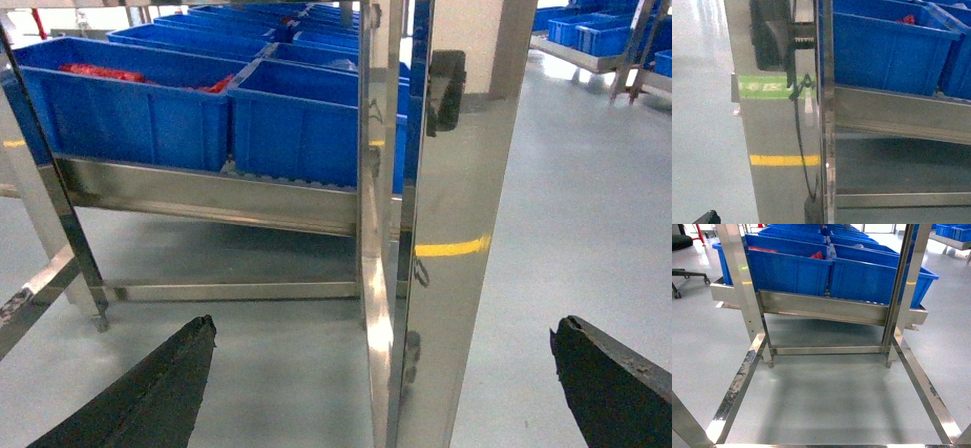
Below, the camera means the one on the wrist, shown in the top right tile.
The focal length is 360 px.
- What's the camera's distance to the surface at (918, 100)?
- ~81.4 centimetres
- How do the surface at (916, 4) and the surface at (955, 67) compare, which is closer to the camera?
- the surface at (955, 67)
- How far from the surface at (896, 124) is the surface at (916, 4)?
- ~44.0 centimetres
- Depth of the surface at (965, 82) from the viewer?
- ~85.6 centimetres
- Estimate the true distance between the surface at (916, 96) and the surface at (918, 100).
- ~1.4 centimetres
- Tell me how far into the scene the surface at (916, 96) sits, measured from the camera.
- ~82.6 centimetres
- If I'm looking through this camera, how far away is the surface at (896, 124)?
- ~84.7 centimetres
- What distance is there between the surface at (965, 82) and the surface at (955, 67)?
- ~5.1 centimetres
